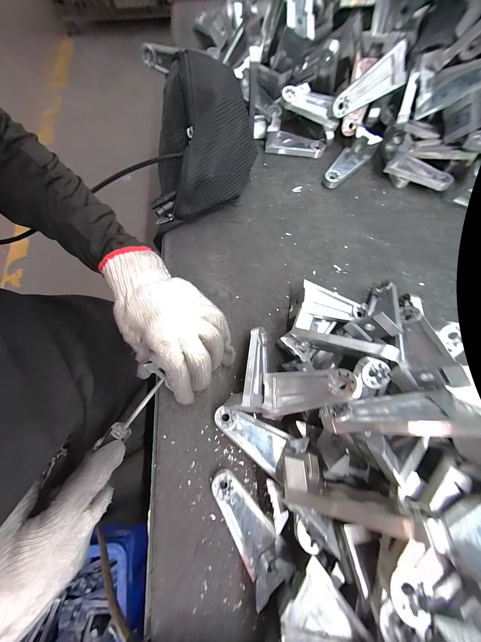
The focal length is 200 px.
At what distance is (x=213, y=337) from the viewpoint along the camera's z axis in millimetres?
219

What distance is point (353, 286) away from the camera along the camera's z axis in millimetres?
283

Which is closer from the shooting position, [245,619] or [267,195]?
[245,619]

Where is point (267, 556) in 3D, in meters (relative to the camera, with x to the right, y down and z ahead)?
(0.026, 0.225, 0.196)

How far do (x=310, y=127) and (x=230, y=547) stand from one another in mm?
577

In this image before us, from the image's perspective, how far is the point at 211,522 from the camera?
0.697 ft

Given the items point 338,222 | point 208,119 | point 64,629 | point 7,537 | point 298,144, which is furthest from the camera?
point 64,629

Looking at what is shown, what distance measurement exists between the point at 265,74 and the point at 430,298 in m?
0.45

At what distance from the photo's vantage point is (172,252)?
297 mm

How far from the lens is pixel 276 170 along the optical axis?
0.34 meters

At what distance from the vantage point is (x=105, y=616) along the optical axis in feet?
1.53

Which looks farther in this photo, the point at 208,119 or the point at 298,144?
the point at 298,144

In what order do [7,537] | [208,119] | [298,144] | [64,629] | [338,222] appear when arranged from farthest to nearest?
[64,629] → [298,144] → [338,222] → [208,119] → [7,537]

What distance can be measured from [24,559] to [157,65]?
0.67 meters

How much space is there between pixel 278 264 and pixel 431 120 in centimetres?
32.8

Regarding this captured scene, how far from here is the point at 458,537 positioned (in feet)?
0.40

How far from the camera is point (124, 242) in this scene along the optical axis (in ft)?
0.72

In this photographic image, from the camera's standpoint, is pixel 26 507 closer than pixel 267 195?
Yes

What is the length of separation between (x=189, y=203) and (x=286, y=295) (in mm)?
185

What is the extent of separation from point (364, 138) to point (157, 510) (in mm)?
572

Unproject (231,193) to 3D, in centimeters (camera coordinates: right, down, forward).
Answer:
(-1.3, -18.4, 29.5)

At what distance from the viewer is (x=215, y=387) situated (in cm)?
24.8

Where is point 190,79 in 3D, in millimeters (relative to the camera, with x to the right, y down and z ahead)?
(-63, -304, 258)
